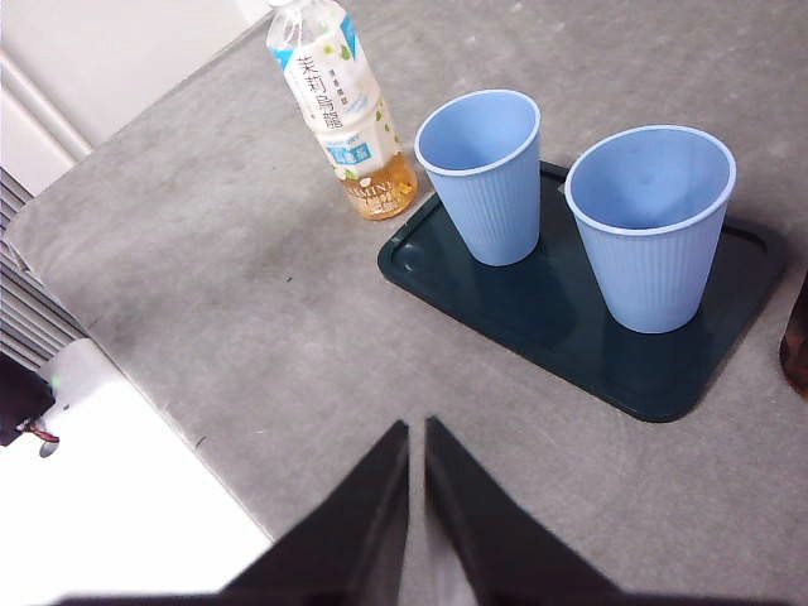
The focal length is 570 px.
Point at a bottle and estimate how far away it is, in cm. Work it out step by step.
Position in the image: (312, 41)
Edges: (305, 121), (378, 84)
Span in the image = √((378 − 305)² + (121 − 84)²) = 82 px
Real span ≈ 6.3 cm
Depth = focal length × real span / span in the image = 570 × 6.3 / 82 = 43.8 cm
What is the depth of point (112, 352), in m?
0.519
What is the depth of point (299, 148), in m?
0.625
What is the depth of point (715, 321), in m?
0.355
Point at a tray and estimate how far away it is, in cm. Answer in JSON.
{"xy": [539, 306], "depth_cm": 40.2}
